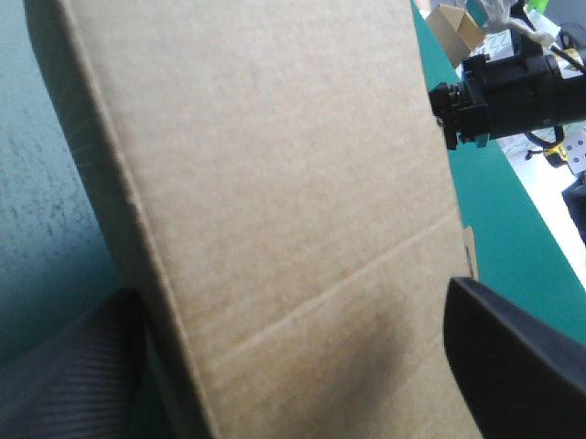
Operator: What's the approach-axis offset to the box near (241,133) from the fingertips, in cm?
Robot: 1.3cm.
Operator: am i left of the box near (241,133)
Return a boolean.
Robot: False
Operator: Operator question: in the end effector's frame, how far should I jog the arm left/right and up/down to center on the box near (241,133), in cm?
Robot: Left 1.4cm and up 4.6cm.
